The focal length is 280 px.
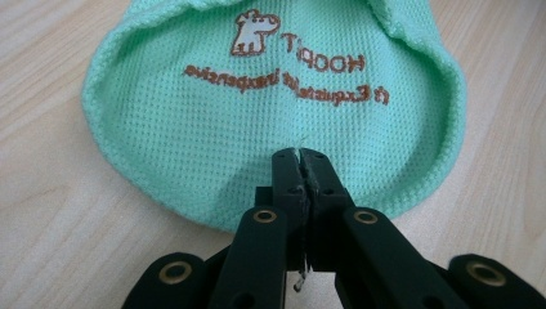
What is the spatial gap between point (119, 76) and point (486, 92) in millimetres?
173

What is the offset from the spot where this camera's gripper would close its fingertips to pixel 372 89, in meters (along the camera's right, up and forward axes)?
(0.032, 0.034, 0.004)

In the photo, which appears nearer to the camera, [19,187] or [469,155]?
[19,187]

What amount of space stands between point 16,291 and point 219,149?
7.9 cm

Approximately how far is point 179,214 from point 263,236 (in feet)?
0.136

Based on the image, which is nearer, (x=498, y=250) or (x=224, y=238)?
(x=224, y=238)

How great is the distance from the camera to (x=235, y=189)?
9.2 centimetres

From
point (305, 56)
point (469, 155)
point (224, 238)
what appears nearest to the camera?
point (224, 238)

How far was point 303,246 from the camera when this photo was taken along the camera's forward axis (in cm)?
7.4

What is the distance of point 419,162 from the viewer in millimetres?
106

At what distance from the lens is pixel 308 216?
7.6cm

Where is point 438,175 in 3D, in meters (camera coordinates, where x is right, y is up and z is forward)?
(0.070, -0.009, 0.117)

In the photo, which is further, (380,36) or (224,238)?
(380,36)

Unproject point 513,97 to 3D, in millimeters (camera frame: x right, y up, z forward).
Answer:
(129, 30, 147)

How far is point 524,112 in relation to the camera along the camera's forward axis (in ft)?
0.478

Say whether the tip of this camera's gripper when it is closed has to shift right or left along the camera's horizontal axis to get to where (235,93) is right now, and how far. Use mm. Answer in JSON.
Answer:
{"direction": "left", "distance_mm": 24}

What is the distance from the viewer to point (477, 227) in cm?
12.2

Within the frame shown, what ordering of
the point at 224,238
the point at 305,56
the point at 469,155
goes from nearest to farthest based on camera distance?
the point at 224,238
the point at 305,56
the point at 469,155

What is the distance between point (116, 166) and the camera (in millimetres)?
94

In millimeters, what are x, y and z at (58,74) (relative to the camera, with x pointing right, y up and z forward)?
(-86, 32, 112)

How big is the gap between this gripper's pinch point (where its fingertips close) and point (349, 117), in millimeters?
29

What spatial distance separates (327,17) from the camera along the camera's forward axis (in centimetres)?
12.0

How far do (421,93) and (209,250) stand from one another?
0.107 m

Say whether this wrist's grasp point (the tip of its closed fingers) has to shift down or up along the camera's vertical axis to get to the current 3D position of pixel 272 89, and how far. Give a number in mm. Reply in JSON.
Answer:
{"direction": "up", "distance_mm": 30}

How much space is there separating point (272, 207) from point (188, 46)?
0.227ft

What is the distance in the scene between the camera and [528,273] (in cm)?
12.0

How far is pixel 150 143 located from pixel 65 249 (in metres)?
0.047
